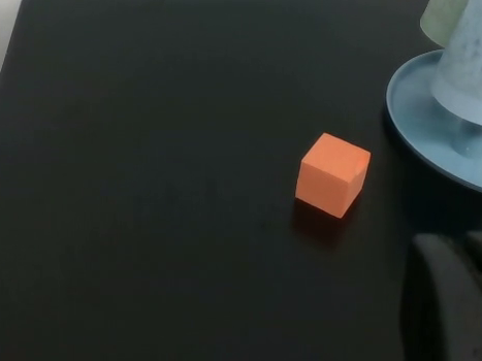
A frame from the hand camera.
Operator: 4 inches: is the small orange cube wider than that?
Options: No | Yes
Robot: No
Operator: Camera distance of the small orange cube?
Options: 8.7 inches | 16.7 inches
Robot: 16.7 inches
